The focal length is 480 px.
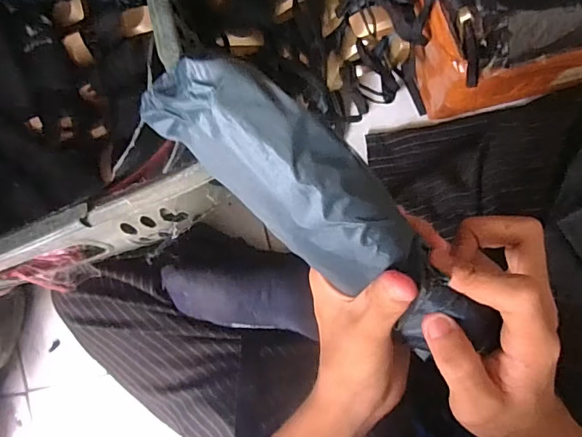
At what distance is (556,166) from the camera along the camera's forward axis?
459 millimetres

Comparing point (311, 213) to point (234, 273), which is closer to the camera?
point (311, 213)

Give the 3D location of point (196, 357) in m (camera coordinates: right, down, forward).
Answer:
(-0.108, 0.158, 0.544)

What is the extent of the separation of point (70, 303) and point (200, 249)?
0.179 metres

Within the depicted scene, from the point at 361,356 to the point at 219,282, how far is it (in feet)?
0.971

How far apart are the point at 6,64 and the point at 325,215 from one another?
53.1cm

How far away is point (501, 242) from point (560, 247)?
0.269 metres

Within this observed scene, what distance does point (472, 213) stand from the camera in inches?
19.69

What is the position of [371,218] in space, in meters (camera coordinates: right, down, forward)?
(0.037, 0.000, 0.217)

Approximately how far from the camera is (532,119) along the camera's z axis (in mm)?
501

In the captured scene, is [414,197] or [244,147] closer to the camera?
[244,147]

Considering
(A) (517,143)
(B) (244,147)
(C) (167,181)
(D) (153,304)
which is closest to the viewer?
(B) (244,147)

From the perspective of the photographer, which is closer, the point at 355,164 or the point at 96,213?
the point at 355,164

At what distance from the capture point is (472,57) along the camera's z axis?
0.424m

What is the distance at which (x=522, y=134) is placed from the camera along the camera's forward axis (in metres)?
0.492

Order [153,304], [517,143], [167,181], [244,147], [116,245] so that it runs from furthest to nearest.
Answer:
[153,304], [517,143], [116,245], [167,181], [244,147]

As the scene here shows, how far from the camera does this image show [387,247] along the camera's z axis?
22.2 centimetres

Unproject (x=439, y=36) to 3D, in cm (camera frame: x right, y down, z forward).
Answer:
(13.6, -16.7, 43.9)

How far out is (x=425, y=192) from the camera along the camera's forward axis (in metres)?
0.519

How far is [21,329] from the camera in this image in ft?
2.156

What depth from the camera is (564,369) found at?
0.482 metres

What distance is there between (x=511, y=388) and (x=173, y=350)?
1.295 ft
